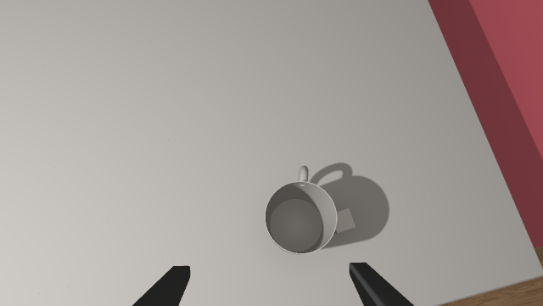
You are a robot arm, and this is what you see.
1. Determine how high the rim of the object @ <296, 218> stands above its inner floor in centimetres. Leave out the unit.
10
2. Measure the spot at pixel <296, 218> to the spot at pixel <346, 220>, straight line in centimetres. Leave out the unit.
7
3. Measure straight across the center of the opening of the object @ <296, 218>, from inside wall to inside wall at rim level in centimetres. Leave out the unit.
8
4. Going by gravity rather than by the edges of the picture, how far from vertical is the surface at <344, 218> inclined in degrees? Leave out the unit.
90
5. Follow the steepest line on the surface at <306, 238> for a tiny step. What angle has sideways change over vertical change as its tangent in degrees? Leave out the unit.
90
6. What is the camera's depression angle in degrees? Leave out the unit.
75
